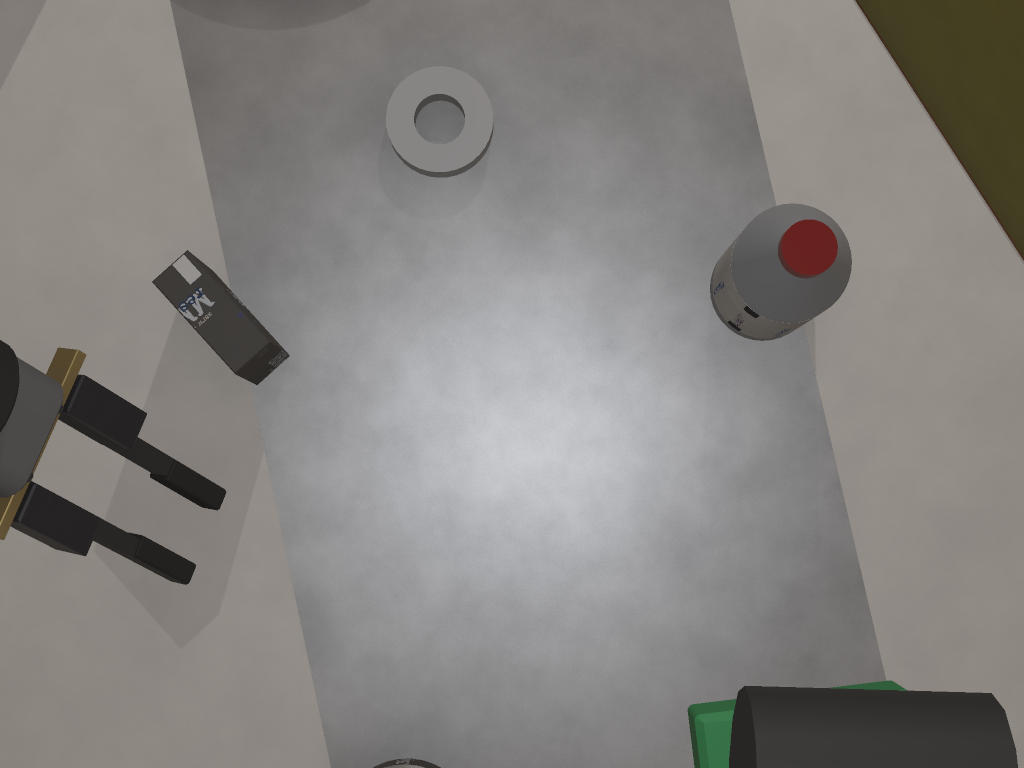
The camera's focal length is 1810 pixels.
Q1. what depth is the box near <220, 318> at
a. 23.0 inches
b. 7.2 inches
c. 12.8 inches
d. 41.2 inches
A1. d

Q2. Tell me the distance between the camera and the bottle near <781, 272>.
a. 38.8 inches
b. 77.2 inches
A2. a

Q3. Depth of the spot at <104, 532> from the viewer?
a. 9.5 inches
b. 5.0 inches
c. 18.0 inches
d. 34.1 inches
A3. d

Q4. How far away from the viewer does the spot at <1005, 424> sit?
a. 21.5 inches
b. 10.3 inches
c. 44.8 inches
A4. c

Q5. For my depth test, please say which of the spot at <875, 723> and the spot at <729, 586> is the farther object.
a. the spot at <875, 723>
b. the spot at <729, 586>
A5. b

